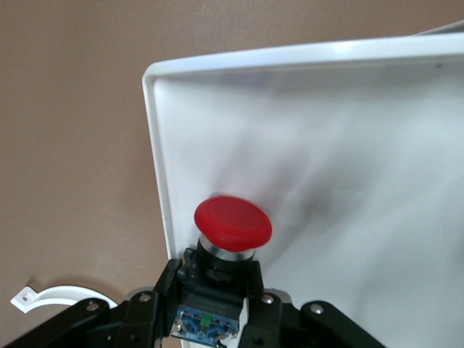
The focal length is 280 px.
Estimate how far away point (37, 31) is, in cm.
26.6
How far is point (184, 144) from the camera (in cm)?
14.8
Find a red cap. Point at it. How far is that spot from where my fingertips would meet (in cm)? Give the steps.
Where the fingertips would meet: at (215, 277), depth: about 16.4 cm
Red cap: at (232, 224), depth: about 13.8 cm
Forward = object depth - fingertip depth = 13.8 - 16.4 = -2.6 cm
Right of the fingertips: about 1.0 cm
Down from the fingertips: about -3.6 cm
Total distance = sqrt(forward^2 + right^2 + down^2) = sqrt((-2.6)^2 + 1.0^2 + (-3.6)^2) = 4.6 cm
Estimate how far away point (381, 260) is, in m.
0.174
